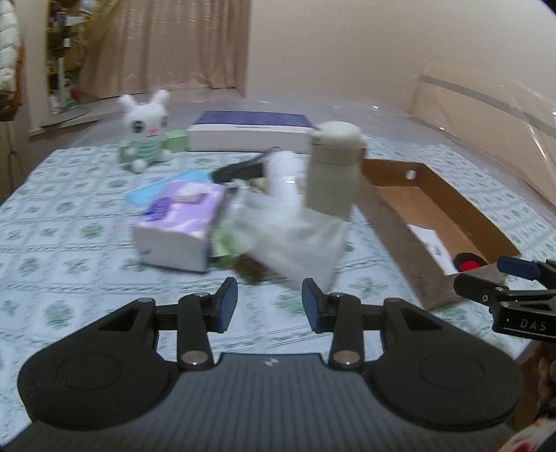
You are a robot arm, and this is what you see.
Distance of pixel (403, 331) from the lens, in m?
approx. 0.068 meters

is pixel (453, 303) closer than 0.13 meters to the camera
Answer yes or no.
no

